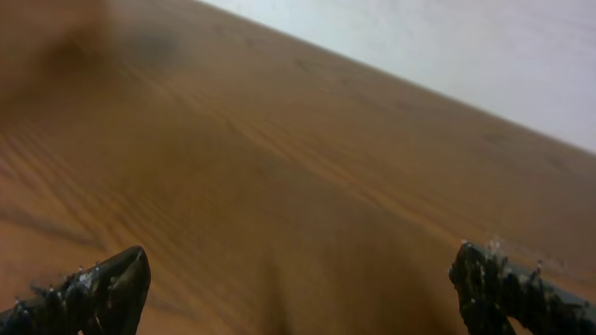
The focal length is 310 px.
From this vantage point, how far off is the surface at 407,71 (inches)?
22.3 inches from the camera.

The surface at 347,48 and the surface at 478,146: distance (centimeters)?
Somewhere around 31.3 centimeters.

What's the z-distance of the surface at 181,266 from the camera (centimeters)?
About 22.6 centimeters.

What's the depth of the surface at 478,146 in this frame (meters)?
Roughly 0.426 meters from the viewpoint.

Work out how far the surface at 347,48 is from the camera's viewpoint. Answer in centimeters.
Estimated at 60.1 centimeters.

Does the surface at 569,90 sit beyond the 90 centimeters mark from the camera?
no

